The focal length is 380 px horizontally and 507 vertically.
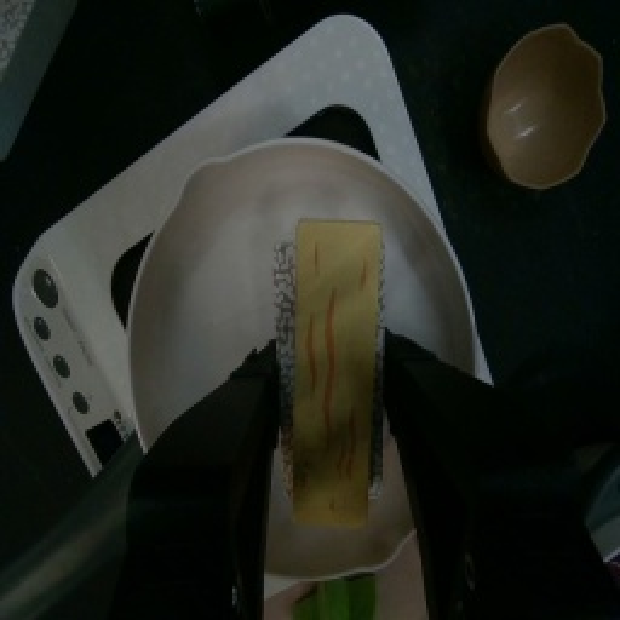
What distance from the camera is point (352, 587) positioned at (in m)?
0.227

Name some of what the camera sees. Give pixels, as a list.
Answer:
- egg sushi [337,364]
- white bowl [207,267]
- white scale [110,243]
- small brown cup [543,102]

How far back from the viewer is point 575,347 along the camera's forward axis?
7.72 inches

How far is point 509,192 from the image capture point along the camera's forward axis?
7.32 inches
